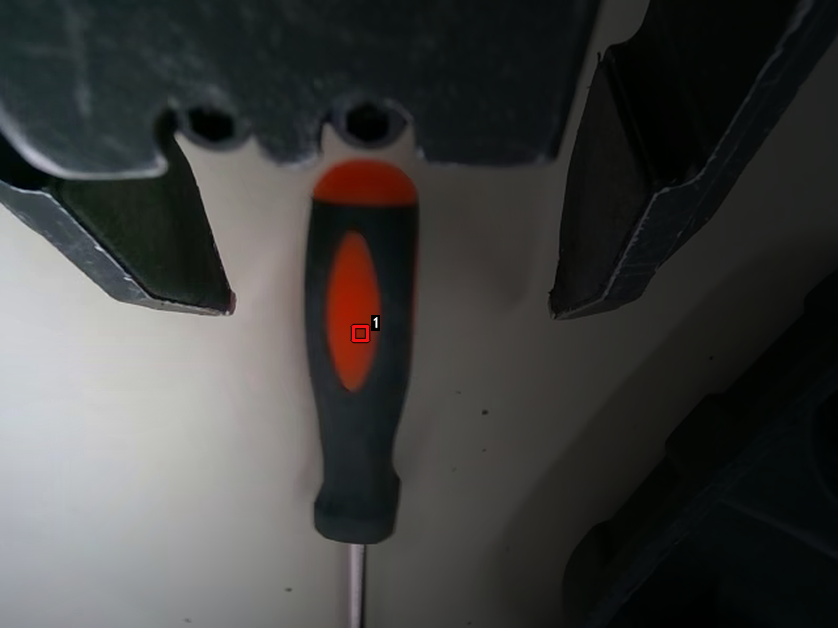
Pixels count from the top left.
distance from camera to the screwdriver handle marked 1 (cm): 11.3
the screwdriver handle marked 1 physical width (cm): 2.3
